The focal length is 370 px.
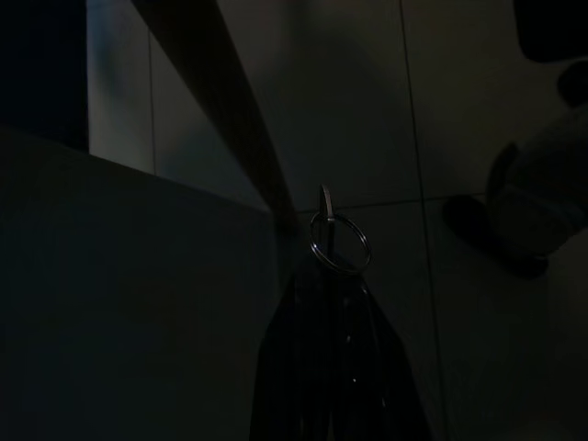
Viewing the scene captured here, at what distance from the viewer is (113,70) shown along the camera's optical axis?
0.852 m

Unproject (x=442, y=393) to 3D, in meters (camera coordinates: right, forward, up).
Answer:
(0.259, 0.638, -0.304)

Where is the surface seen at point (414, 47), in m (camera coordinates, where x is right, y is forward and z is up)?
(0.230, 0.698, 0.334)

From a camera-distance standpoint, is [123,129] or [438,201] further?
[123,129]

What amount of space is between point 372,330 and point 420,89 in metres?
0.707

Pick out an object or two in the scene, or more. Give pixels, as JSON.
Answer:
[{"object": "key ring", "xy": [338, 243]}]

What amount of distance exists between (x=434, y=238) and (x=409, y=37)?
0.391m

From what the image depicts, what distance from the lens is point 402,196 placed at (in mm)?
681

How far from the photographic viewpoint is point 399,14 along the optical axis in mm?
709

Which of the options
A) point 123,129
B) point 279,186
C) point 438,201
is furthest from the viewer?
point 123,129

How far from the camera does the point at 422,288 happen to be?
658 millimetres

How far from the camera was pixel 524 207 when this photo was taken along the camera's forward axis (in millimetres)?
309

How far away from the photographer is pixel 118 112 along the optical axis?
2.772 ft

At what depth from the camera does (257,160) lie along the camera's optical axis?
421mm

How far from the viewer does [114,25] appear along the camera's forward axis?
2.816 ft

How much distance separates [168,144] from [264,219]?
0.332 meters

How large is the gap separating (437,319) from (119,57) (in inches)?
35.13
